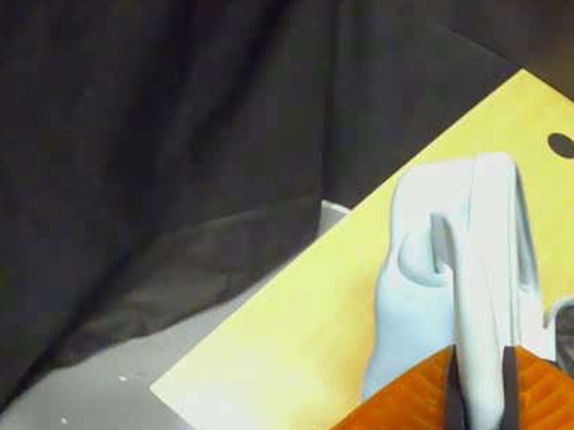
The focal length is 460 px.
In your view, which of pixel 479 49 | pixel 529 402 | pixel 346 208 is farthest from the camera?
pixel 346 208

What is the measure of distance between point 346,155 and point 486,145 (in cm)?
53.8

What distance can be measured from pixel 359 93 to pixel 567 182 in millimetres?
508

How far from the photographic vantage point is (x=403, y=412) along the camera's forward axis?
10.8 centimetres

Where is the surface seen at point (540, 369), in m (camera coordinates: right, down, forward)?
(0.069, 0.055, 0.112)

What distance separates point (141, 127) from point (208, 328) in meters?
0.641

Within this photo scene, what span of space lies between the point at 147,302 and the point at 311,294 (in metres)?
0.719

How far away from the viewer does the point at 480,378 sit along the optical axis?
4.29 inches

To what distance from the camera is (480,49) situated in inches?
27.30

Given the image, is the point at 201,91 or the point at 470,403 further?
the point at 201,91

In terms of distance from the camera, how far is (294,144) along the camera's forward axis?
0.957 m

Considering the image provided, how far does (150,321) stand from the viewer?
3.467 feet

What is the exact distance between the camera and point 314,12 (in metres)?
0.731

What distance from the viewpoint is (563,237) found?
46.9cm

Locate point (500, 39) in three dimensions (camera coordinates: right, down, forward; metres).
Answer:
(0.339, -0.340, 0.649)

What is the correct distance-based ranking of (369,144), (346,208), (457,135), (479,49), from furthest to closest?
(346,208)
(369,144)
(479,49)
(457,135)

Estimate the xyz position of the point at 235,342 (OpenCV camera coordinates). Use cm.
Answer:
(-5.0, 11.7, 37.0)

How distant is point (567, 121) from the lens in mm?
599

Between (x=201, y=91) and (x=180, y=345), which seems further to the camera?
(x=180, y=345)

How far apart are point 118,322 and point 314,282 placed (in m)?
0.756

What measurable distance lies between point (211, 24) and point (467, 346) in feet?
2.039

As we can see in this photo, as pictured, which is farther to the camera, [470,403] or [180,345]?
[180,345]

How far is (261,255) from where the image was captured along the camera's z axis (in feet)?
3.822
